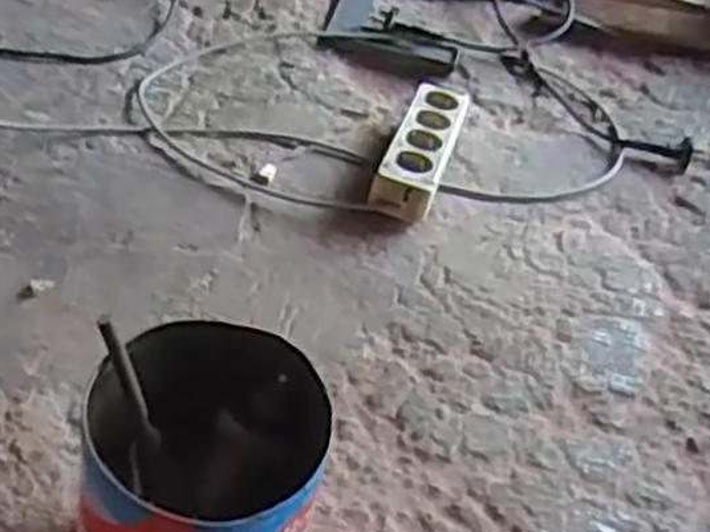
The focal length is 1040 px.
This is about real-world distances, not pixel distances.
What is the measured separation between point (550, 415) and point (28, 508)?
0.409 meters

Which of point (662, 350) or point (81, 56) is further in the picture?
point (81, 56)

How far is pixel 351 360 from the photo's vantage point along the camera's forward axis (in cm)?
85.2

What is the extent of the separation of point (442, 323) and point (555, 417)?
0.123m

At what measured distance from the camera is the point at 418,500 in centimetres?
76.2

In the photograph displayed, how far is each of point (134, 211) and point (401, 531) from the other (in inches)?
15.24

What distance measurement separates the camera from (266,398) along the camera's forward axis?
65.3 centimetres

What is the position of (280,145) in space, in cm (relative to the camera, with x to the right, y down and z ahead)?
(-7.4, -12.1, 104.3)

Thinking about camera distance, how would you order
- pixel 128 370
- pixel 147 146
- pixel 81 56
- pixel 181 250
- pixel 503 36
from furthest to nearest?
pixel 503 36 → pixel 81 56 → pixel 147 146 → pixel 181 250 → pixel 128 370

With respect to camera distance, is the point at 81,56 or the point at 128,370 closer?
the point at 128,370

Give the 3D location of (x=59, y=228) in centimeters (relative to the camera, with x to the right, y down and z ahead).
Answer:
(-26.2, -3.3, 90.9)

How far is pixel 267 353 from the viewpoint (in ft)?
2.141

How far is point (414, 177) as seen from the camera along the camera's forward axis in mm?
964

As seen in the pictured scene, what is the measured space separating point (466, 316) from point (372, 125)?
0.284 m

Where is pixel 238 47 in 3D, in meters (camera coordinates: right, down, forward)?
(-0.132, -0.248, 1.181)

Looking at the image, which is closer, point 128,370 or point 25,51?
point 128,370

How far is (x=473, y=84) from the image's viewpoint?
119.5cm

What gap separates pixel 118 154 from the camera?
0.991 meters

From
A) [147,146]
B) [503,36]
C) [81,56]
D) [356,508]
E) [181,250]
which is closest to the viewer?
[356,508]

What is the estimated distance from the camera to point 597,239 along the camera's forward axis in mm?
1028

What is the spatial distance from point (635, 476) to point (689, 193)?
392 mm

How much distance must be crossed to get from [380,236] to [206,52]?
34.6cm

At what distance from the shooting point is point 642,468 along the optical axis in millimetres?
821
